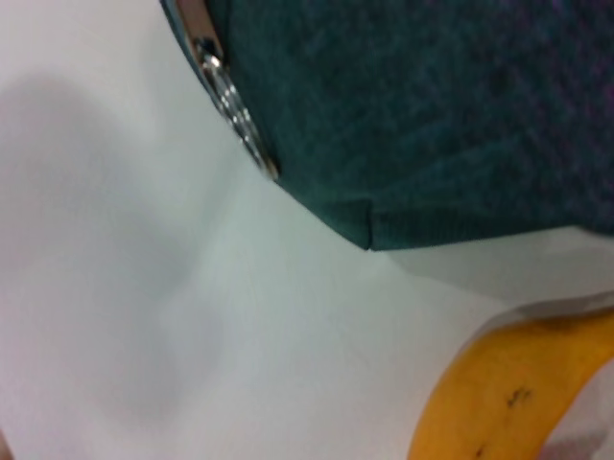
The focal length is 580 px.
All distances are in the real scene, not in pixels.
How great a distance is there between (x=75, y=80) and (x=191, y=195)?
87 mm

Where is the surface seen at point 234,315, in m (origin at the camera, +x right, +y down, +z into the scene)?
(-0.033, 0.035, 0.240)

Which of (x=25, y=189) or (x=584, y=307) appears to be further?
(x=25, y=189)

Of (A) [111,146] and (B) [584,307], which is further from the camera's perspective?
(A) [111,146]

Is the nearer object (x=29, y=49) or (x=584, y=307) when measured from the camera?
(x=584, y=307)

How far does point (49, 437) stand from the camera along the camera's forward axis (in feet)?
0.82

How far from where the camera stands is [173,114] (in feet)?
0.87

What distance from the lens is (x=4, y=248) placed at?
27.5 centimetres

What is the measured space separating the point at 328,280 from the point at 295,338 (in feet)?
0.09

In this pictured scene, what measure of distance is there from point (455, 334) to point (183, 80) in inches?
6.41

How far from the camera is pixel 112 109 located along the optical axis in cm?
27.4

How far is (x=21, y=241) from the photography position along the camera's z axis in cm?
27.3

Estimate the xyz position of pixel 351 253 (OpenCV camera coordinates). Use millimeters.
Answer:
(15, 9, 232)

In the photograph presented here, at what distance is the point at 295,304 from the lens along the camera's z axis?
23.5 cm

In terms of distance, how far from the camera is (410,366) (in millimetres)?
219

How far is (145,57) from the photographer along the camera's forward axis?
0.27 m

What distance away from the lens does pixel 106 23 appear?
0.929 feet

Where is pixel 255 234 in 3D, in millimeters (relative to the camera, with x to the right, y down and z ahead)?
(-24, 1, 244)

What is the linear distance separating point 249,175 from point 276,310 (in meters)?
0.06

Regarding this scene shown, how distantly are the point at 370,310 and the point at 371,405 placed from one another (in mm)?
35

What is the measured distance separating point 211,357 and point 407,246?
9.2cm
